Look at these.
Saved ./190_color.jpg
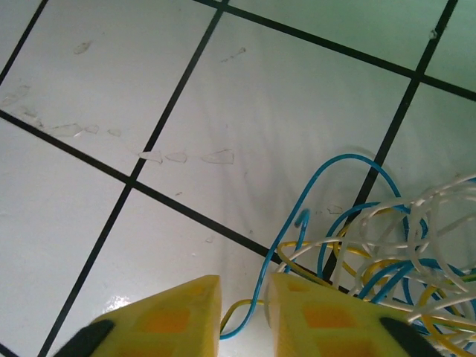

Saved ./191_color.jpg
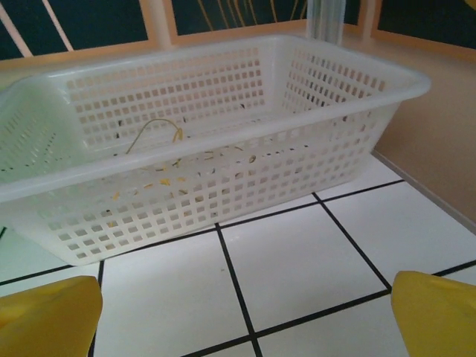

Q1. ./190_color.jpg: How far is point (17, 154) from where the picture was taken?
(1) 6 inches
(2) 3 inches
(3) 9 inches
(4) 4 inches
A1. (1)

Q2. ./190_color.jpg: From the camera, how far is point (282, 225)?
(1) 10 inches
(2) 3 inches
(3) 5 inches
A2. (3)

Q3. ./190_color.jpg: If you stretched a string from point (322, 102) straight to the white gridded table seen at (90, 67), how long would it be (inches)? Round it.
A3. 5 inches

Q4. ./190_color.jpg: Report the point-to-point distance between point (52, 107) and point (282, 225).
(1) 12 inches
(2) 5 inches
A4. (2)

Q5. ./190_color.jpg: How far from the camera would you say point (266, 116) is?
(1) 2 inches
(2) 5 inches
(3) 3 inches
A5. (2)

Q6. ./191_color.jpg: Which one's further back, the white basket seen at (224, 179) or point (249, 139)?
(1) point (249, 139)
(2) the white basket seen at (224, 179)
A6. (2)

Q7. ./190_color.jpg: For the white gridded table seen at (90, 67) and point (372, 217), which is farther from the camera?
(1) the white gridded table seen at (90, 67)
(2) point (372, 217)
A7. (1)

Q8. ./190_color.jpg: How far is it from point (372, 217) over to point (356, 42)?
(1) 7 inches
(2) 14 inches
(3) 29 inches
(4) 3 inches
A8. (4)

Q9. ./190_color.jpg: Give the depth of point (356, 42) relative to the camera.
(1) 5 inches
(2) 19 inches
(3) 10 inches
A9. (1)

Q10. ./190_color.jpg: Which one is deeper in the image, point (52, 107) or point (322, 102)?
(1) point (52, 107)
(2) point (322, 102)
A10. (1)

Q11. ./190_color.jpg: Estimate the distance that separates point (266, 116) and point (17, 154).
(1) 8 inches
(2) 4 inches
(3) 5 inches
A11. (3)

